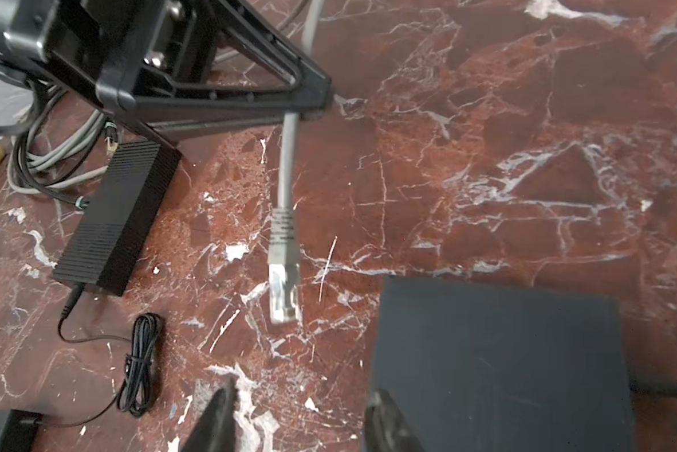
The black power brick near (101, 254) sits 28.4 centimeters from the gripper's fingertips.
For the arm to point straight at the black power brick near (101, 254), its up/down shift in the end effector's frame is 10.9 centimeters down.
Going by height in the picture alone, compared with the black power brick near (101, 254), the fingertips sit lower.
